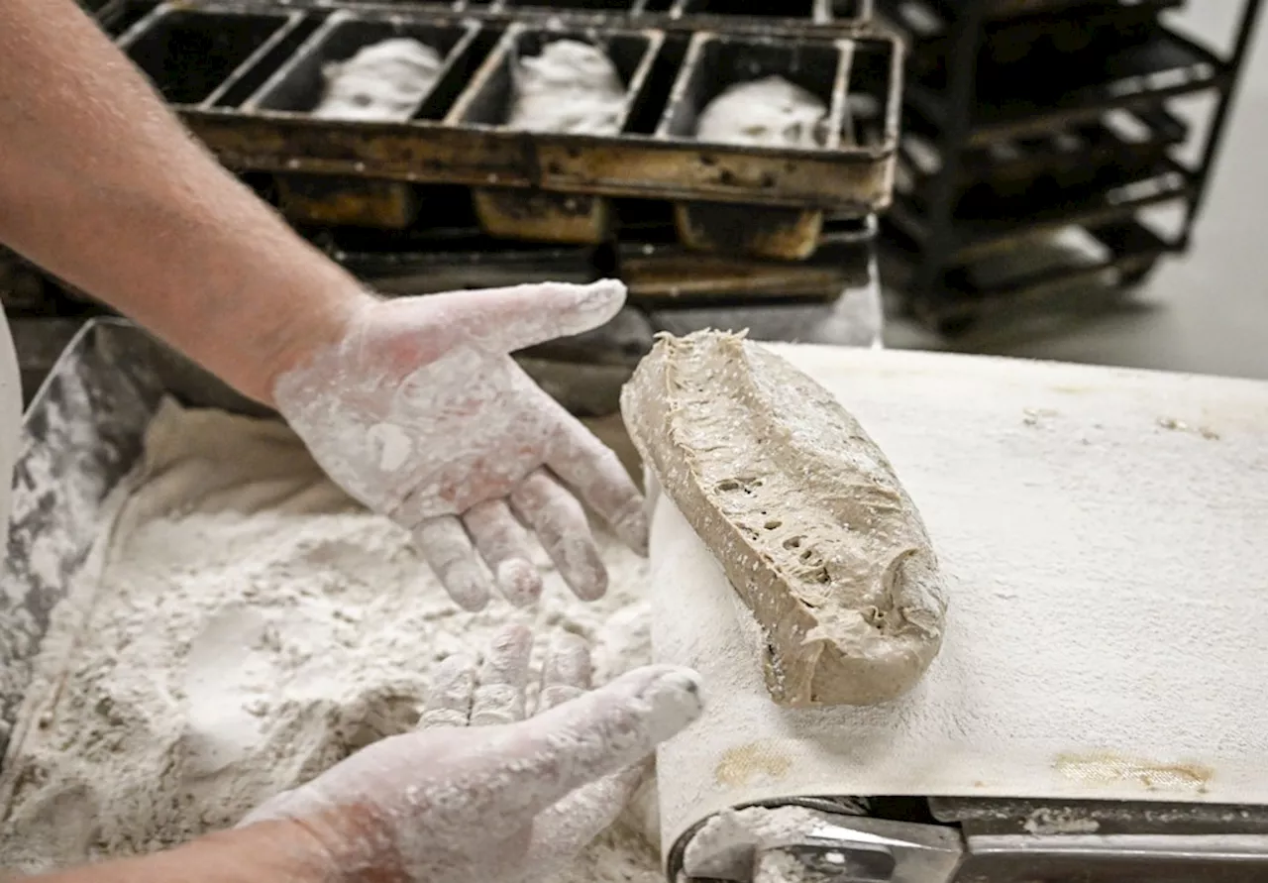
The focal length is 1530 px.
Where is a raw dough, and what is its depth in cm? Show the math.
Location: (792, 516)
Endpoints: (670, 336), (908, 689)
Apparent size = √((908 - 670)² + (689 - 336)²) = 426 px
Physical size ≈ 24.0 cm
Distance = focal length × physical size / apparent size = 1530 × 24.0 / 426 = 86.2 cm
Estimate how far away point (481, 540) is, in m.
0.964
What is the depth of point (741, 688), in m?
0.840
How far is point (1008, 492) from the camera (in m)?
0.924
